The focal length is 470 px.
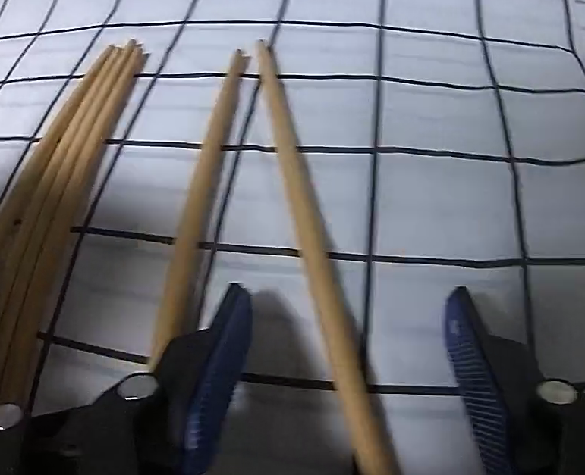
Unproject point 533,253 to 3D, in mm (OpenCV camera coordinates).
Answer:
(72, 6, 127)

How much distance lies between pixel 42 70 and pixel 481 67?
0.207m

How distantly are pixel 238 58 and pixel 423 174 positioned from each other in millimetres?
93

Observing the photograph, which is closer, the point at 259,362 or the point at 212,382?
the point at 212,382

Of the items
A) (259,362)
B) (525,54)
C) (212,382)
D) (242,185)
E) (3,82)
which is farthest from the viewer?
(3,82)

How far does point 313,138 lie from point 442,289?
69 mm

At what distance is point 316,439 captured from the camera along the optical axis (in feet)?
0.364

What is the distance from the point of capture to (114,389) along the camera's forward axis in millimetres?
79

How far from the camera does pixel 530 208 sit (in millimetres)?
134

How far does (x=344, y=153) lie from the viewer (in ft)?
0.507

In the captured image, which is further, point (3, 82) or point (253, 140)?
point (3, 82)

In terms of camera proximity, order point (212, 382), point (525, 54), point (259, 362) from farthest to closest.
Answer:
1. point (525, 54)
2. point (259, 362)
3. point (212, 382)

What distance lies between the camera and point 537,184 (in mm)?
138

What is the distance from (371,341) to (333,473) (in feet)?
0.122

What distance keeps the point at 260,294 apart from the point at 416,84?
0.102m

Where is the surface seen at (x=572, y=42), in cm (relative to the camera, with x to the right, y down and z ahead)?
(13.3, -9.3, 18.0)

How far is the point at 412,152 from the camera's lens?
152mm

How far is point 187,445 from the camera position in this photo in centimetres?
7.0

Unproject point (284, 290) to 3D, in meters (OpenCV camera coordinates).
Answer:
(-0.002, 0.015, 0.133)

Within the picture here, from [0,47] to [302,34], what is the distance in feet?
0.591

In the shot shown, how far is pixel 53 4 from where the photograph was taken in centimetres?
22.4

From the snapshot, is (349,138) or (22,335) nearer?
(22,335)

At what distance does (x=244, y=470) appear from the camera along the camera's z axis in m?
0.108
